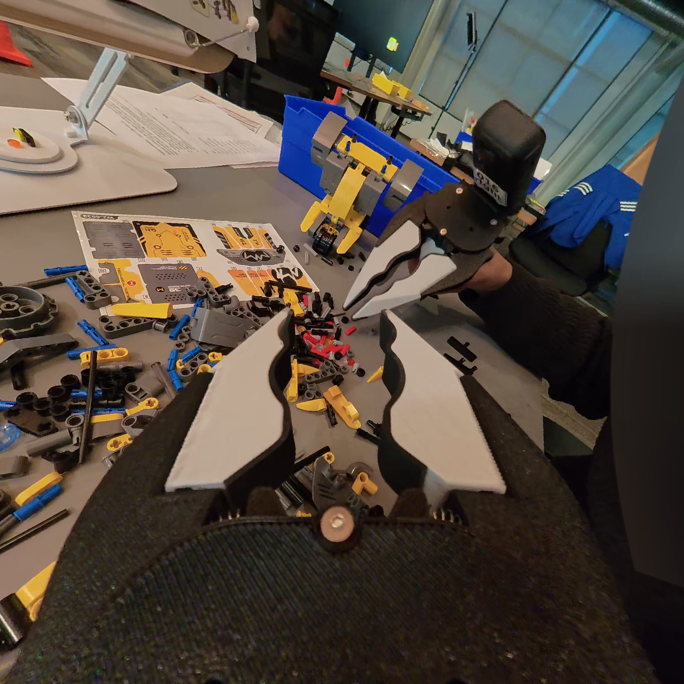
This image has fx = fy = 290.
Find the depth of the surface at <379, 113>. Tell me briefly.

The surface at <379, 113> has a depth from the camera of 455.1cm.

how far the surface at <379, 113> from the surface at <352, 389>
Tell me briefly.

The real-world distance between the surface at <379, 113> and the surface at <352, 389> is approximately 568.1cm.

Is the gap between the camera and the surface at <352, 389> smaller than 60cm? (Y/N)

Y

